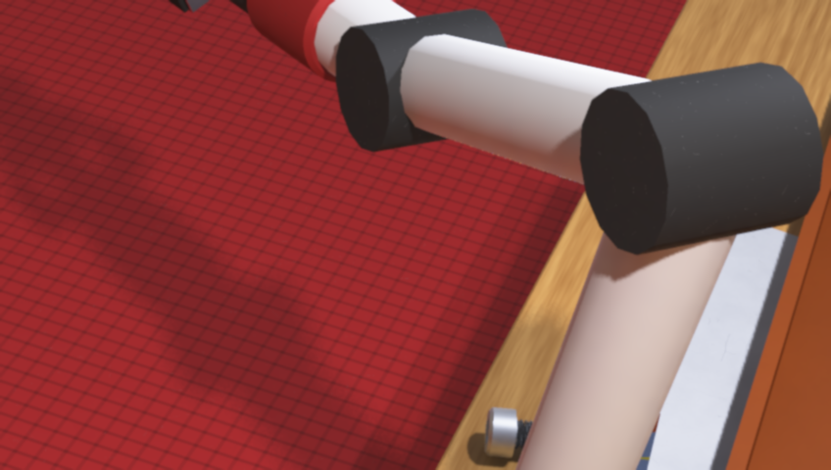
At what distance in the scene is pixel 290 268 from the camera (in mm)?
2691

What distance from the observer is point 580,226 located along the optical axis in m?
1.68

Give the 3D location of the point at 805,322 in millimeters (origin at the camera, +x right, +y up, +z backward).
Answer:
(273, -62, -1607)

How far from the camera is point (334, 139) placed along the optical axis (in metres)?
2.92

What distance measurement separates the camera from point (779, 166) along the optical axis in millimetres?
903

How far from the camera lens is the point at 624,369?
38.65 inches

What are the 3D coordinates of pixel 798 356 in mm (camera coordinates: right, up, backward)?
(263, -84, -1574)

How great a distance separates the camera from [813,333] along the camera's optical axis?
1598 mm

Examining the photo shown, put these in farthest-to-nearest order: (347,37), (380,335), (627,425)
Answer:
(380,335) → (347,37) → (627,425)

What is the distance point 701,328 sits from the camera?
62.70 inches

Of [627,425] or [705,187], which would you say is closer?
[705,187]

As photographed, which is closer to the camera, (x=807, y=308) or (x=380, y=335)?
(x=807, y=308)

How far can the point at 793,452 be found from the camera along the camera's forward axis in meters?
1.49

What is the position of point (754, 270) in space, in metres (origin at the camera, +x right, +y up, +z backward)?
(0.245, -0.026, -1.656)

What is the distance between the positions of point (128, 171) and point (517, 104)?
5.957 feet

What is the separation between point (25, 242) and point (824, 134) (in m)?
1.16

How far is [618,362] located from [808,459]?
54.2cm

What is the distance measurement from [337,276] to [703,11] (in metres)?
0.84

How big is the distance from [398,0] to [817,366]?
1.74m

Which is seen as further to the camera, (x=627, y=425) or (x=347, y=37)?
(x=347, y=37)

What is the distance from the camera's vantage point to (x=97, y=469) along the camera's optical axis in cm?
237.5

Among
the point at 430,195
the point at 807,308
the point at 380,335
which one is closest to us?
the point at 807,308

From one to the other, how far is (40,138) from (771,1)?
1163 mm
